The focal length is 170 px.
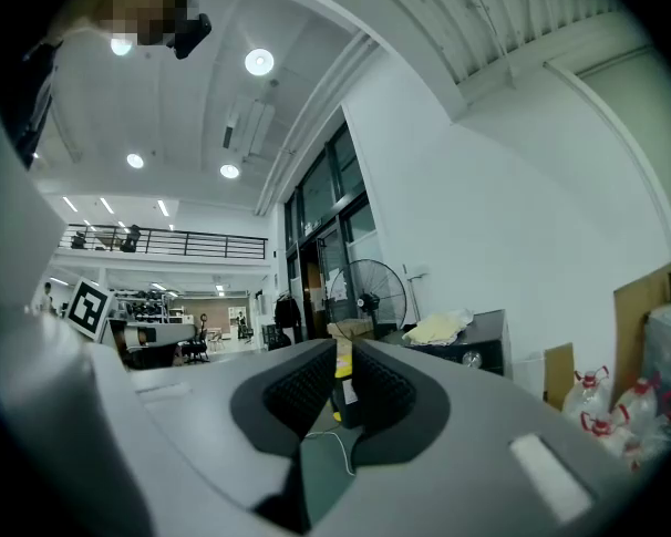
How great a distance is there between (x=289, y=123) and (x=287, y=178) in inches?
56.42

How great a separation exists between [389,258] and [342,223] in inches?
52.95

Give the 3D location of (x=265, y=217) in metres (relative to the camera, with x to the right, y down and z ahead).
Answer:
(-2.465, -1.758, 5.471)

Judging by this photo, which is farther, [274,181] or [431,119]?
[274,181]

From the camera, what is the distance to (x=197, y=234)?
4.24m

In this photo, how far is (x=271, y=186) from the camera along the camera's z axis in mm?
4485

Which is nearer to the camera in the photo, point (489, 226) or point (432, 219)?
point (489, 226)

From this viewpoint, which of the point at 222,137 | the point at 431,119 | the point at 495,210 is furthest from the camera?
the point at 222,137

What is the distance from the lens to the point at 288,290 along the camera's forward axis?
4.20 m

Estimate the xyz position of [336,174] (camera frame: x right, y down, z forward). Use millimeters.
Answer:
(-1, -1825, 2970)

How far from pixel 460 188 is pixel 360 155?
141.3cm

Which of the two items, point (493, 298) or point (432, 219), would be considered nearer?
point (493, 298)

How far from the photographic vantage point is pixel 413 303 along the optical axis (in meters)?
1.35

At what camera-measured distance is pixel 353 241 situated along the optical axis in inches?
99.72

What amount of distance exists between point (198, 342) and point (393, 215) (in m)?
4.23

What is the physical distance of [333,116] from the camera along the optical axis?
256.9cm

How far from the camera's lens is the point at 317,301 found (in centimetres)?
361.3

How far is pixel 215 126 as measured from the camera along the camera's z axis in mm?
2799

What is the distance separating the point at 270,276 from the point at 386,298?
4285 millimetres

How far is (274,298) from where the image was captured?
4726 mm

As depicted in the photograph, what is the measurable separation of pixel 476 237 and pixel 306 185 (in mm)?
4156

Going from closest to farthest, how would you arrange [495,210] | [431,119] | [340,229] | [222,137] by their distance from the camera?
[495,210], [431,119], [340,229], [222,137]

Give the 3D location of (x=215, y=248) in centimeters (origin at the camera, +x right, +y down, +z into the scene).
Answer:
(-364.5, -57.1, 447.4)
